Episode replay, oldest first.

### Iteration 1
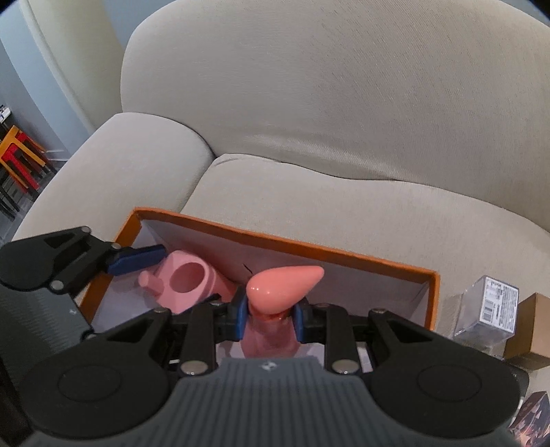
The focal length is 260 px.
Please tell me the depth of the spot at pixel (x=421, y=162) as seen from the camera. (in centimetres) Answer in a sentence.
From where the picture was taken, the spot at pixel (x=421, y=162) is about 28.0cm away.


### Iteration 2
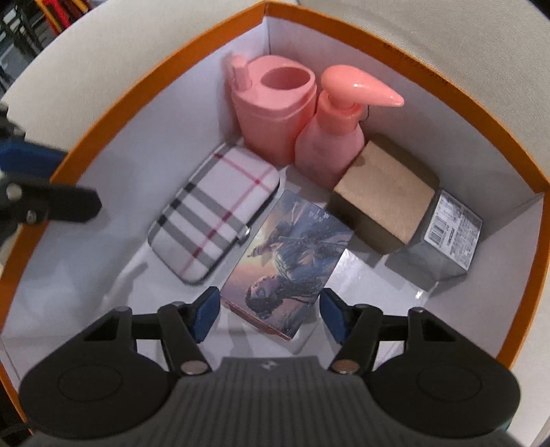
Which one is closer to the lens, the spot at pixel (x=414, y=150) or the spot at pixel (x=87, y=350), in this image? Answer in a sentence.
Between the spot at pixel (x=414, y=150) and the spot at pixel (x=87, y=350), the one closer to the camera is the spot at pixel (x=87, y=350).

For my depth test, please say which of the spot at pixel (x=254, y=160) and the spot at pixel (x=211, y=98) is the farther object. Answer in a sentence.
In terms of distance to the camera, between the spot at pixel (x=254, y=160) and the spot at pixel (x=211, y=98) the larger belongs to the spot at pixel (x=254, y=160).

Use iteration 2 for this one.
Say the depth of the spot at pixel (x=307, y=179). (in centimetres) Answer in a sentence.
The image puts the spot at pixel (x=307, y=179) at a depth of 21.8cm.

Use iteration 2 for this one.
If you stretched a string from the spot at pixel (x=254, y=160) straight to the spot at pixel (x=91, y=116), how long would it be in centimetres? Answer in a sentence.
The real-world distance between the spot at pixel (x=254, y=160) and the spot at pixel (x=91, y=116) is approximately 20.0cm.


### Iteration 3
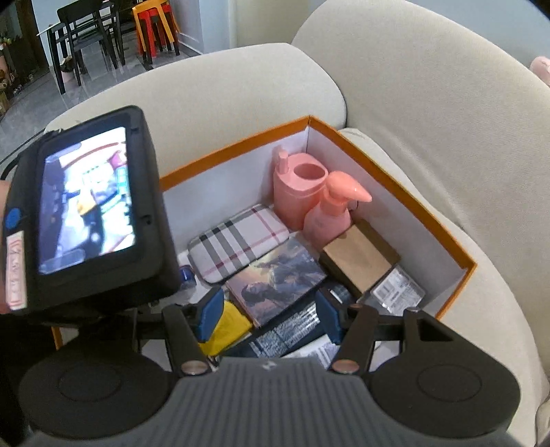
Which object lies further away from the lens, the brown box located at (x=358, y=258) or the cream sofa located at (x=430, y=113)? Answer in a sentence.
Between the brown box located at (x=358, y=258) and the cream sofa located at (x=430, y=113), the more distant from the lens is the cream sofa.

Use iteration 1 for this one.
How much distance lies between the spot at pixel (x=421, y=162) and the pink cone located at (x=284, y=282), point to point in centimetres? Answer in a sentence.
In the real scene, the spot at pixel (x=421, y=162) and the pink cone located at (x=284, y=282) are separated by 27.3cm, point to point.

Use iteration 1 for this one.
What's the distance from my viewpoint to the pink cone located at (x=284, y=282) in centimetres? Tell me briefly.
The depth of the pink cone located at (x=284, y=282) is 10.6cm.

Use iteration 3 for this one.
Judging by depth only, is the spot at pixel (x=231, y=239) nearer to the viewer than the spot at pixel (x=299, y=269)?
No

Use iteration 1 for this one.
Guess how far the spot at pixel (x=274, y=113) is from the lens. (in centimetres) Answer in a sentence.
The spot at pixel (x=274, y=113) has a depth from the camera of 32.6cm.

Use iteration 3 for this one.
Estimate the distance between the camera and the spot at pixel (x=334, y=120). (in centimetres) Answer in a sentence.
In camera coordinates, the spot at pixel (x=334, y=120) has a depth of 49.4cm.

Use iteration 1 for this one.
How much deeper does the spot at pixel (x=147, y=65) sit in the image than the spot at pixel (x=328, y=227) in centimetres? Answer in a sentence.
The depth offset of the spot at pixel (x=147, y=65) relative to the spot at pixel (x=328, y=227) is 7.3cm.

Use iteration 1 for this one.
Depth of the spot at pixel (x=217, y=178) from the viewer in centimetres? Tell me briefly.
The spot at pixel (x=217, y=178) is at a depth of 36.6cm.

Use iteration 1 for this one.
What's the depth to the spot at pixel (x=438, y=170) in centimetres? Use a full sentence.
The camera's distance to the spot at pixel (x=438, y=170) comes out to 27.4cm.

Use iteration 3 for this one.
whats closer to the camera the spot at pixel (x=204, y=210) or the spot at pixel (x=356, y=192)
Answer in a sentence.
Of the spot at pixel (x=204, y=210) and the spot at pixel (x=356, y=192), the camera is closer to the spot at pixel (x=356, y=192).

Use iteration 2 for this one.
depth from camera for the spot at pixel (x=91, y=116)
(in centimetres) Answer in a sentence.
From the look of it, the spot at pixel (x=91, y=116) is 21.2cm from the camera.

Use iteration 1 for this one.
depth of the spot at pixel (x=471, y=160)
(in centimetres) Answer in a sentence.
The estimated depth of the spot at pixel (x=471, y=160) from the camera is 24.1cm.

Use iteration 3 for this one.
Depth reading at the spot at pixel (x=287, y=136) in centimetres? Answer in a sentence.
From the lens, the spot at pixel (x=287, y=136) is about 28.1cm away.

